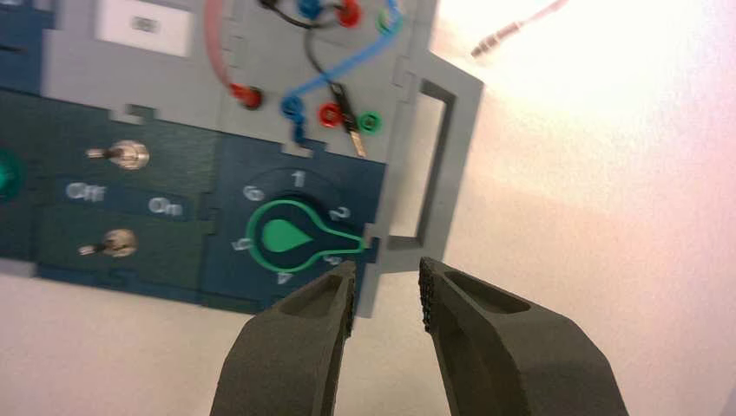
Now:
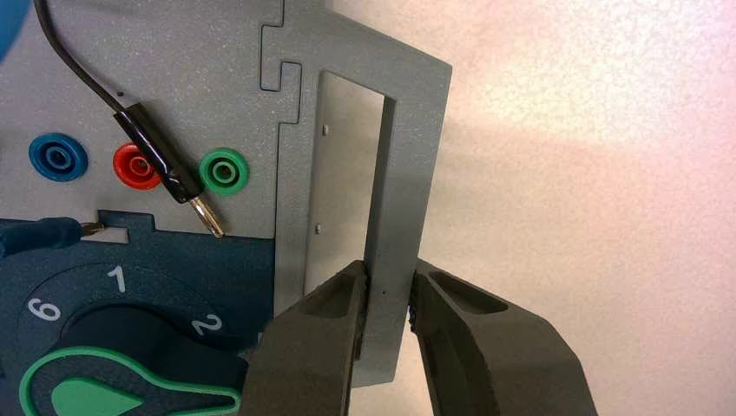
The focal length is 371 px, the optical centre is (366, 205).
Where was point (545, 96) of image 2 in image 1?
[535, 132]
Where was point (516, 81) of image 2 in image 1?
[518, 121]
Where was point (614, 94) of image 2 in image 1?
[576, 134]
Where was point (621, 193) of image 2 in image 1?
[585, 200]
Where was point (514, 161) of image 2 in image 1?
[516, 171]
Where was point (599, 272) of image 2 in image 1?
[575, 257]
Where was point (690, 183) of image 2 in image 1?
[629, 197]
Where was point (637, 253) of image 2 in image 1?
[600, 245]
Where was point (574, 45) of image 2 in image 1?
[551, 104]
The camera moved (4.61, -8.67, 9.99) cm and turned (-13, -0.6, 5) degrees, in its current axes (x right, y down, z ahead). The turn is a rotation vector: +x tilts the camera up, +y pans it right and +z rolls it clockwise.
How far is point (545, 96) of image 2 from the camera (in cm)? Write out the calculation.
Same point in image 1: (535, 132)
Lens distortion: small
Corrected for the turn = (535, 132) rotated by (13, 0.6, -5) degrees = (542, 22)
Shift in y = 22 − 96 = -74 px
Pixels from centre = 22 − 205 = -183 px
Depth = (focal length × move down − pixels from centre × move ahead) ÷ shift = (371 × (-8.67) − (-183) × 9.99) ÷ (-74) = (-3216.57 − (-1828.17)) ÷ (-74) = -1388.4 ÷ (-74) = 18.8 cm
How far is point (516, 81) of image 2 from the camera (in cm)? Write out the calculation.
Same point in image 1: (518, 121)
Lens distortion: small
Corrected for the turn = (518, 121) rotated by (13, 0.6, -5) degrees = (524, 11)
Shift in y = 11 − 81 = -70 px
Pixels from centre = 11 − 205 = -194 px
Depth = (focal length × move down − pixels from centre × move ahead) ÷ shift = (371 × (-8.67) − (-194) × 9.99) ÷ (-70) = (-3216.57 − (-1938.06)) ÷ (-70) = -1278.51 ÷ (-70) = 18.3 cm
